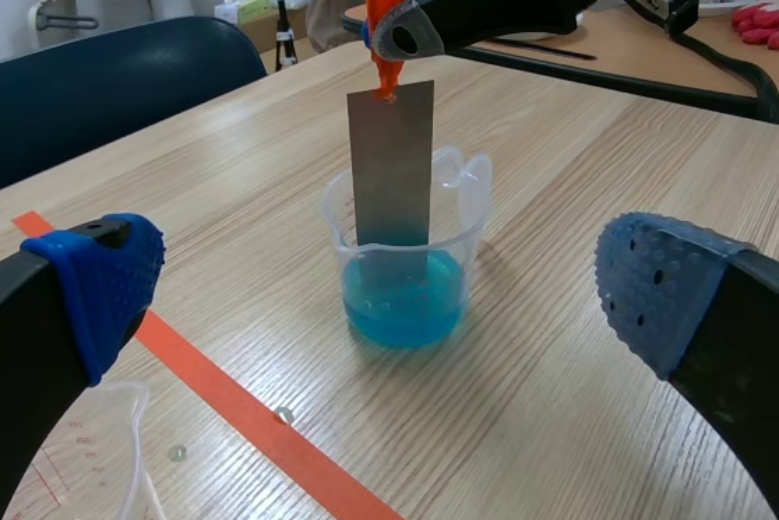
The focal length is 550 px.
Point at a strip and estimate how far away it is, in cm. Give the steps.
Position in the image: (346, 498)
Edge pixels: (263, 452), (285, 425)
Apparent size = sqrt((285 - 263)**2 + (452 - 425)**2) = 35 px
Physical size ~ 1.7 cm
Distance from the camera = focal length * physical size / apparent size = 550 * 1.7 / 35 = 26.7 cm
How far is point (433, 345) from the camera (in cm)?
32.8
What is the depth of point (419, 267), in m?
0.28
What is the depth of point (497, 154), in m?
0.51
